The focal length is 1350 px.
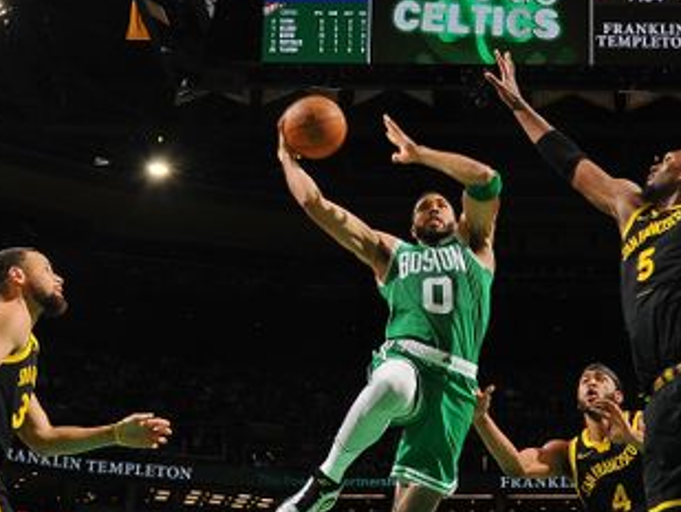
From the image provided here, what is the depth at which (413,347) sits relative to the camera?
19.9 ft

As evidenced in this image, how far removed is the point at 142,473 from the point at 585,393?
26.2 meters

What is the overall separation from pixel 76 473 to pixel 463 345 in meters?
27.5

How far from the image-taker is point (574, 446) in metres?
8.31

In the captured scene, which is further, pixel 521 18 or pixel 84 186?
pixel 84 186

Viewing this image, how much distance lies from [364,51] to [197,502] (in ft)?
87.2

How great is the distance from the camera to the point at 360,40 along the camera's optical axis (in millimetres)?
10610

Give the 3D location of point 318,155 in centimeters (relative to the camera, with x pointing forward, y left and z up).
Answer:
(659, 10, 49)

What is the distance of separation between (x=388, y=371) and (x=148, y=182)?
2353 centimetres

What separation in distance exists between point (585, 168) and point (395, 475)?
1.75 meters

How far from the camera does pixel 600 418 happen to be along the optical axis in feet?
24.4

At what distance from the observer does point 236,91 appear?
11319 millimetres

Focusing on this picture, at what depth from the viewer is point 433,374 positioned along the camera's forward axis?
20.0 feet

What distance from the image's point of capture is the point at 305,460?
34105 mm

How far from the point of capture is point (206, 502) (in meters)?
35.9

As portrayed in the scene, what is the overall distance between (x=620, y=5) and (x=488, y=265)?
4.96 meters

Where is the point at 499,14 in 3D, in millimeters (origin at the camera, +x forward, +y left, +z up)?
(10561, -1251, 1894)

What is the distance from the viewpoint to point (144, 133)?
25.4 m

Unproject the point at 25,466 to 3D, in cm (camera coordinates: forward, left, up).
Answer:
(3128, 712, -479)
